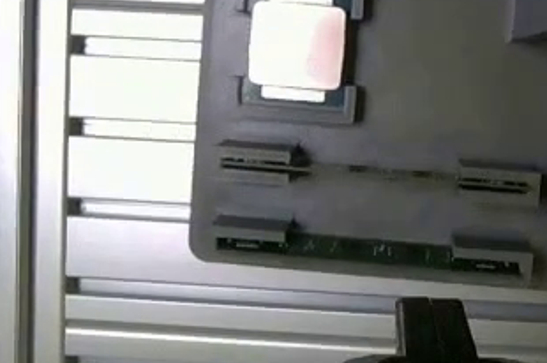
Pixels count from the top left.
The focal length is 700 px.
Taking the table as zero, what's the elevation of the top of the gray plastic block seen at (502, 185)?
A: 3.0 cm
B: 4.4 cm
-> A
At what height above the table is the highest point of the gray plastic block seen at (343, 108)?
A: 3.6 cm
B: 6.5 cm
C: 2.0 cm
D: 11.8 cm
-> C
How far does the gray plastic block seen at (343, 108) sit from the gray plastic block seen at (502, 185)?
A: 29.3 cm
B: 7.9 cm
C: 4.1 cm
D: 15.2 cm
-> B
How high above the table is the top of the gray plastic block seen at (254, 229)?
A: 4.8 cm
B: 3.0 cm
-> B
